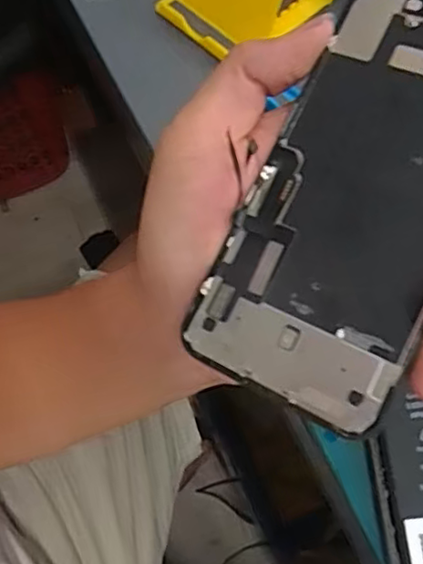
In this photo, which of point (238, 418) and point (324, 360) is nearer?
point (324, 360)

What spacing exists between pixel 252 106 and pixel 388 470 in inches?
5.52

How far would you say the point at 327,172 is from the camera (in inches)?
8.24

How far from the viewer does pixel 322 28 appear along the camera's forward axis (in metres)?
0.212

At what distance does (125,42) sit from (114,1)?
2.8 cm

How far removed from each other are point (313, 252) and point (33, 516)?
0.372 meters

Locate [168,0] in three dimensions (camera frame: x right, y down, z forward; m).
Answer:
(-0.024, -0.160, 0.354)

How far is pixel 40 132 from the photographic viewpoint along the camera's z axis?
1.060m

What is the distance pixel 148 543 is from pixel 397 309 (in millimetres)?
397

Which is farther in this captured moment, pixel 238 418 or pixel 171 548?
pixel 171 548

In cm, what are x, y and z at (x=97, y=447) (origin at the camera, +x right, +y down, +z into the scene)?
(-8.7, 12.6, 49.4)

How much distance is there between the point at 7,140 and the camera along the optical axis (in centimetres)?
101.6

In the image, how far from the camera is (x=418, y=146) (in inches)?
7.85

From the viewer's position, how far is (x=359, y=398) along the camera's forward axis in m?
0.188

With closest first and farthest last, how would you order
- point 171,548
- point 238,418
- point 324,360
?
point 324,360 → point 238,418 → point 171,548

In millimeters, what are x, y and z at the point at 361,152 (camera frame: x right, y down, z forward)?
(50, -43, 206)

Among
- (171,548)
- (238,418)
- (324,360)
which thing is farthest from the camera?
(171,548)

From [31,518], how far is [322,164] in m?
0.386

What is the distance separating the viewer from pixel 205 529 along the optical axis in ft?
3.101

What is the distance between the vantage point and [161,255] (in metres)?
0.219

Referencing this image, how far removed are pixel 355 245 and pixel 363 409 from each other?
0.169 feet

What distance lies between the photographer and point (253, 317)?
20.5 centimetres
